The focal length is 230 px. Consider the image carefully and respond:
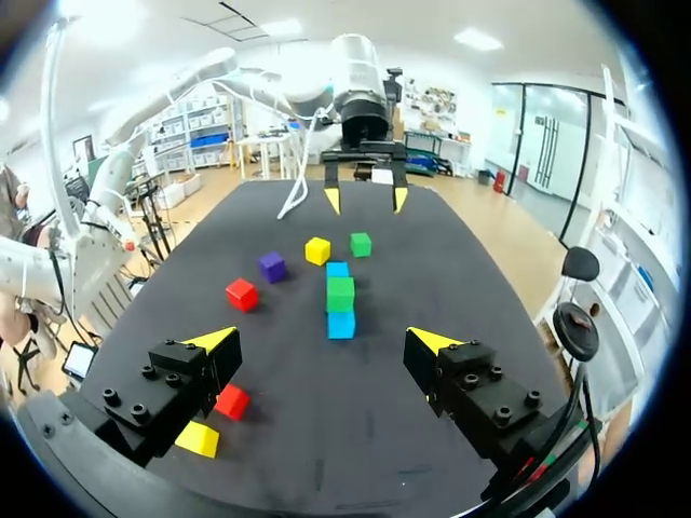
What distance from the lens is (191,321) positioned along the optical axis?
265 mm

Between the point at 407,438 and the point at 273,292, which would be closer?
the point at 407,438

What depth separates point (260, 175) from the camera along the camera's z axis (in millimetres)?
3361

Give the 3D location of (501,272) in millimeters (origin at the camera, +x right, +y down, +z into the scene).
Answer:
(344, 43, 365)

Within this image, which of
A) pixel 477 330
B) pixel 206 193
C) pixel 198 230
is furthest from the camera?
pixel 206 193

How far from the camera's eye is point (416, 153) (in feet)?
12.258

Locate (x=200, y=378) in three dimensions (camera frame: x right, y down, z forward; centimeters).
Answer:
(-4.5, 4.4, 6.0)

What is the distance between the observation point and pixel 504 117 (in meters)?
2.915

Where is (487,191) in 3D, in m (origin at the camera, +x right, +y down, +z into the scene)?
(2.859, -1.087, 3.347)

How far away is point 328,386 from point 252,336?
11.3 centimetres

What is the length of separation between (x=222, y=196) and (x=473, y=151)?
4844mm

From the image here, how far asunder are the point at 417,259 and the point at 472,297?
4.91 inches

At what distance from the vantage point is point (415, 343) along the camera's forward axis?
0.308 feet

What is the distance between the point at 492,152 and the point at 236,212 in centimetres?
533.7

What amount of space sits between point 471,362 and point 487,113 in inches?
217.06

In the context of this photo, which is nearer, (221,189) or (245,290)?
(245,290)

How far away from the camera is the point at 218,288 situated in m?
0.323

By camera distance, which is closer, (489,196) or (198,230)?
(198,230)

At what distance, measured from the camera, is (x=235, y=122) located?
362.8cm

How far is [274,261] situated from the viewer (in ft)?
1.096

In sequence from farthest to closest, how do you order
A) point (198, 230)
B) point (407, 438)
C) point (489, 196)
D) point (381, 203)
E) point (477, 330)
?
point (489, 196)
point (381, 203)
point (198, 230)
point (477, 330)
point (407, 438)

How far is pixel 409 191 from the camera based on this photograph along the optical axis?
2.278 feet

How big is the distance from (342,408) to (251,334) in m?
0.143
